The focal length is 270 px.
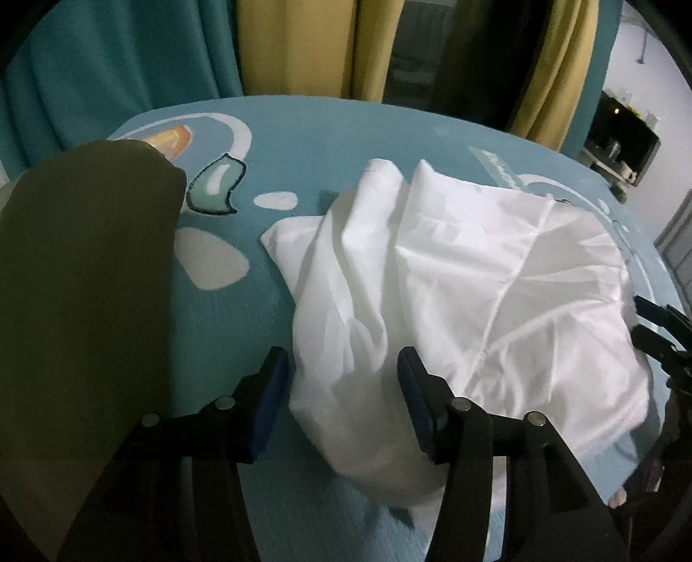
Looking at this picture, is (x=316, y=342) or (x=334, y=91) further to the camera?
(x=334, y=91)

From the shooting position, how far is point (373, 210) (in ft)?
0.530

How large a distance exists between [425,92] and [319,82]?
0.778 meters

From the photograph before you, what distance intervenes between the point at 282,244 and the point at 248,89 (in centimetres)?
43.3

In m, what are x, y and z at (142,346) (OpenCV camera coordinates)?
(-0.095, 0.030, 0.100)

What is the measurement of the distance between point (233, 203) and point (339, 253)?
10.2 centimetres

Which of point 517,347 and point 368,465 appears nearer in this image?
point 368,465

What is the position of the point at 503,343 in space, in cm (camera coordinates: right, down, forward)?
(9.2, 3.5, 12.9)

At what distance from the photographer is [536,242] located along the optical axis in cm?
17.6

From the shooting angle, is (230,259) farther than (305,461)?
Yes

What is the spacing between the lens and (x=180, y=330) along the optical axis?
13.2 cm

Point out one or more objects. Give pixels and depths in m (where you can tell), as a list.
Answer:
- olive-green garment (87, 281)
- dark wall shelf (623, 138)
- crumpled white garment (454, 281): 0.147 m
- teal dinosaur-print mat (329, 143): 0.253 m

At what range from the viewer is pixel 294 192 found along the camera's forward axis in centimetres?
20.4

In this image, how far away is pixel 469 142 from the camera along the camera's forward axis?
319mm

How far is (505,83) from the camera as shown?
0.668 meters

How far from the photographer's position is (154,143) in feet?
0.747

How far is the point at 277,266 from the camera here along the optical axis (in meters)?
0.162

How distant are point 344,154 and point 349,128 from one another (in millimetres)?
68
